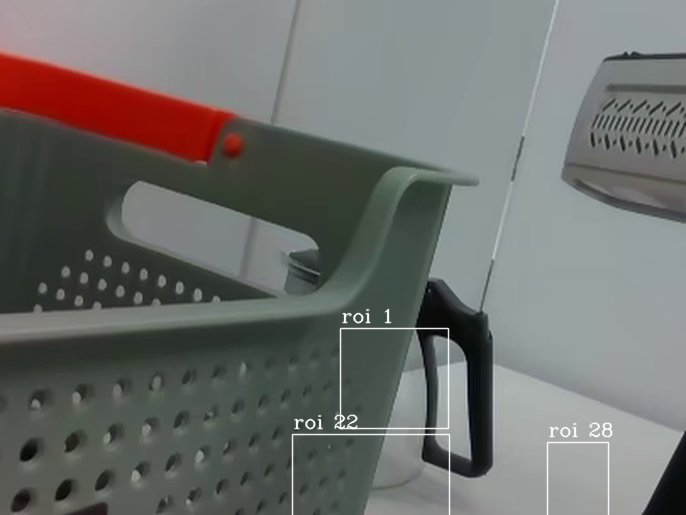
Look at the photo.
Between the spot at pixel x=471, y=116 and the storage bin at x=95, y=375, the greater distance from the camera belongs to the spot at pixel x=471, y=116.
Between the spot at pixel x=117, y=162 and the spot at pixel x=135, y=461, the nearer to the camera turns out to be the spot at pixel x=135, y=461.
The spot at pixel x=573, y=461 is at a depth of 28 in.
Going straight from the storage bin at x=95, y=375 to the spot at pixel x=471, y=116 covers 26 in.
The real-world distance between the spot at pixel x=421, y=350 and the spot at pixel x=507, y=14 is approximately 14 in.
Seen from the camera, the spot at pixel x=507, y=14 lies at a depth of 33 in.
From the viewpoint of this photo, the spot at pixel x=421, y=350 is 23 in away.
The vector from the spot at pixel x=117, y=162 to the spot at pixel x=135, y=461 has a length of 9 in.
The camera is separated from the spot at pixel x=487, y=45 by 33 in.
